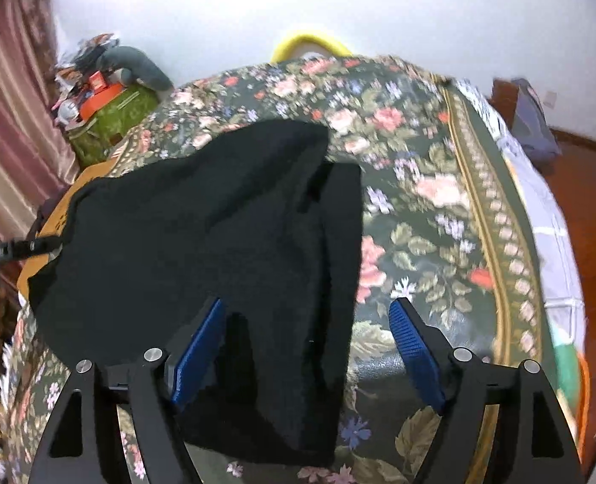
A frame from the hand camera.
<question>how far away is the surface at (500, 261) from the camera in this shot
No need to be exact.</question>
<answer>About 0.13 m</answer>
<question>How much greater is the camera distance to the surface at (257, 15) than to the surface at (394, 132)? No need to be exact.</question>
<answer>About 0.57 m</answer>
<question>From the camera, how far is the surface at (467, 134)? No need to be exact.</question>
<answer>About 0.26 m</answer>
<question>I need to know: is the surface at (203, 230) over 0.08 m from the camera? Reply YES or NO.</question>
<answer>YES</answer>
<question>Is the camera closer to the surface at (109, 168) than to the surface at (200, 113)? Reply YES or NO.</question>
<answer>NO</answer>
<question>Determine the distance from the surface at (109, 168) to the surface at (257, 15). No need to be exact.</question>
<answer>About 0.94 m</answer>
